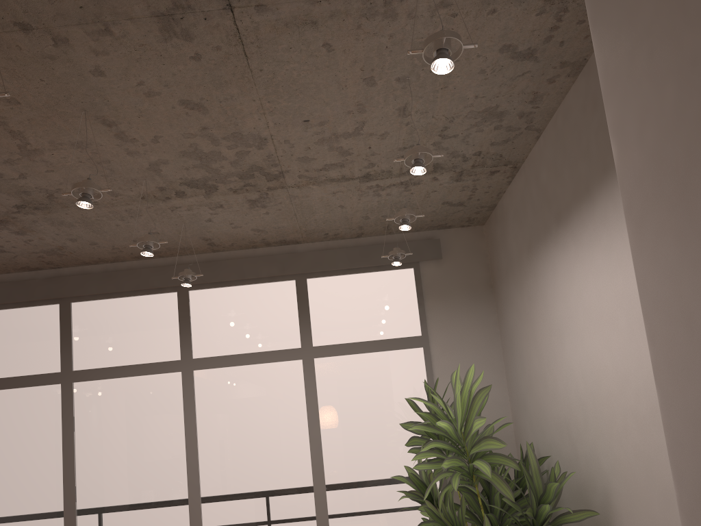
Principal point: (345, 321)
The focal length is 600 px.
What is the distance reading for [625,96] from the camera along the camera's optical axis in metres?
1.08

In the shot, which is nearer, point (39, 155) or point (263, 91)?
point (263, 91)

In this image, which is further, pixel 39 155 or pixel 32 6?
pixel 39 155

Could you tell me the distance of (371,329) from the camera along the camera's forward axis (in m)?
5.10

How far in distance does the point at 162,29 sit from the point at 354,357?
10.4 feet

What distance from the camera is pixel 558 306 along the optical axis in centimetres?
360

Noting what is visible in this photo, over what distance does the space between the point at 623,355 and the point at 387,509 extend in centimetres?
265

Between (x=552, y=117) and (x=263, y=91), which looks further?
(x=552, y=117)

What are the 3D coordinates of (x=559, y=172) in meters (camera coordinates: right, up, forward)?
(1.19, 0.83, 3.36)

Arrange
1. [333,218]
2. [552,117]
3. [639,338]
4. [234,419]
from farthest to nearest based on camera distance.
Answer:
[234,419], [333,218], [552,117], [639,338]

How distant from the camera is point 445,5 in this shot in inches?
93.2

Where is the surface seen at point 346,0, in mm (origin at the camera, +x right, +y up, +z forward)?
(1, 1213, 2282)

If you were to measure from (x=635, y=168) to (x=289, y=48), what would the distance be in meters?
1.86

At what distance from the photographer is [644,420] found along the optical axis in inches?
105

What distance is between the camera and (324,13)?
234cm

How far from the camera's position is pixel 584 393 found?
3317 mm

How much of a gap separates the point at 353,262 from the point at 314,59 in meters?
2.61

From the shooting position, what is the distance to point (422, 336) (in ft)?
16.7

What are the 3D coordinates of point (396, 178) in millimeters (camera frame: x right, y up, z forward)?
(333, 954, 4023)

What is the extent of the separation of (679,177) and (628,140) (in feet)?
0.59

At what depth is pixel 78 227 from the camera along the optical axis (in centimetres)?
432

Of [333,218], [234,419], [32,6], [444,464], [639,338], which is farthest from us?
[234,419]

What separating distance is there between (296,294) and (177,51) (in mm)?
2839
